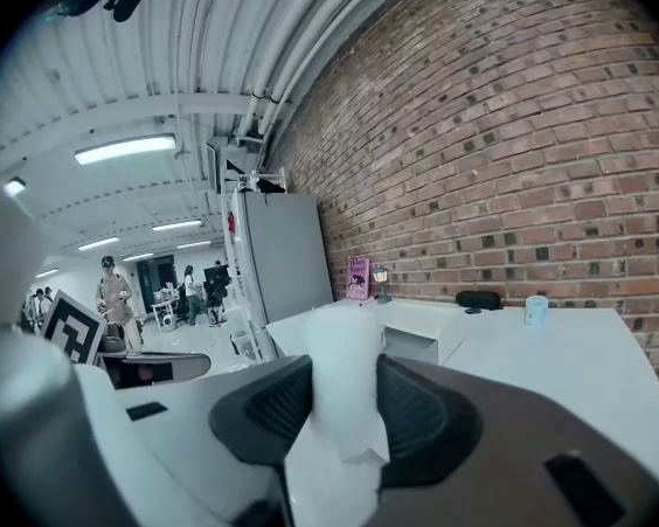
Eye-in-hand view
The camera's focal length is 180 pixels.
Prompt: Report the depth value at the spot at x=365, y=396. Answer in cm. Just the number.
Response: 8.6

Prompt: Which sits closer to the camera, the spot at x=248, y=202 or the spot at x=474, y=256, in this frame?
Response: spot at x=474, y=256

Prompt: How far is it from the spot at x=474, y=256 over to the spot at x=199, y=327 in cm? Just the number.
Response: 489.7

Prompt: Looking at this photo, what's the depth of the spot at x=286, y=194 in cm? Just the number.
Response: 112.9

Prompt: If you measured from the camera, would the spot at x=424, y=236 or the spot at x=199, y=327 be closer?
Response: spot at x=424, y=236

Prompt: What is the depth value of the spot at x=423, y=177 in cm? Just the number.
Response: 63.6

